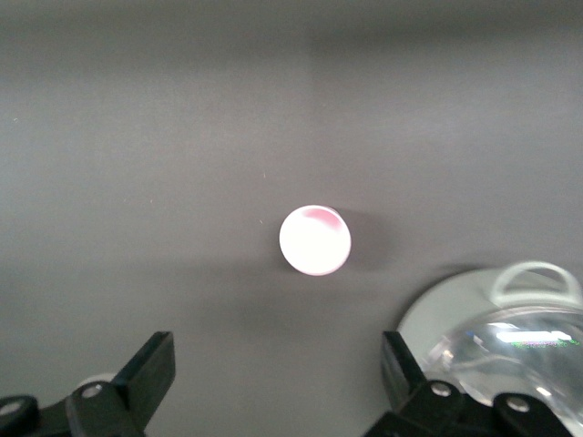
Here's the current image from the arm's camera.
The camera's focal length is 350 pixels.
Q: Find the distance between the pink cup located at (314, 239) and the camera.
A: approximately 41.6 cm
Q: Find the distance between pixel (189, 102) and the camera.
A: approximately 47.4 cm
Q: Find the distance between pixel (64, 193) and the camera.
A: approximately 52.6 cm
Q: Find the distance between pixel (141, 135) and the camera.
A: approximately 49.2 cm
